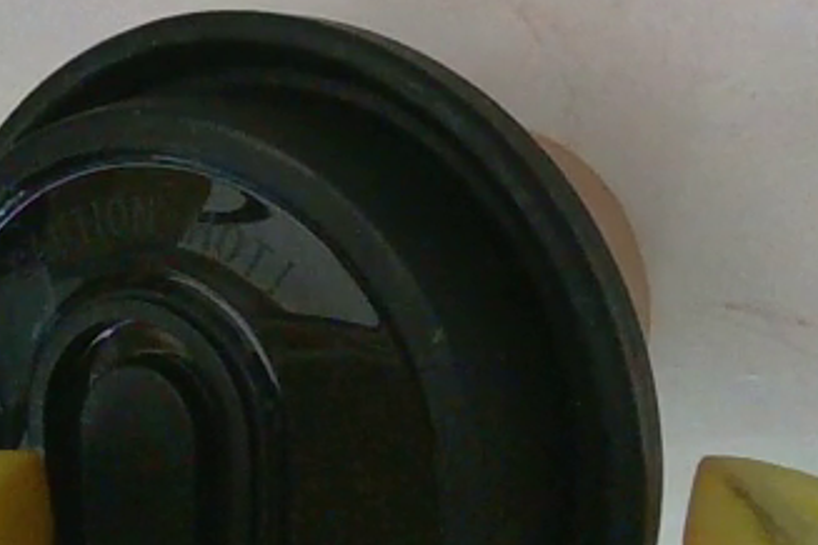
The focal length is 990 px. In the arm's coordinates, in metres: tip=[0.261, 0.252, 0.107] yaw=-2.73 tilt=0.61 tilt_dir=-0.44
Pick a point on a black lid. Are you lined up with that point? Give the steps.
Black lid: at (301, 318)
Spot straight below the gripper: (369, 501)
Offset right in the image ≈ -0.003 m
Offset up in the image ≈ 0.019 m
Image right, in the arm's axes = (cos(yaw), sin(yaw)) = (cos(-2.73), sin(-2.73)) = (-0.916, -0.400)
Image up, in the arm's axes = (-sin(yaw), cos(yaw)) = (0.400, -0.916)
Move = offset right * image right + offset up * image up = -0.003 * (-0.916, -0.400) + 0.019 * (0.400, -0.916) = (0.010, -0.016) m
Target = tip + move = (0.261, 0.252) + (0.010, -0.016) = (0.271, 0.236) m
Distance to move = sqrt(0.010^2 + (-0.016)^2) = 0.019 m
Lined up (within 0.02 m)? 0.019 < 0.02, so yes
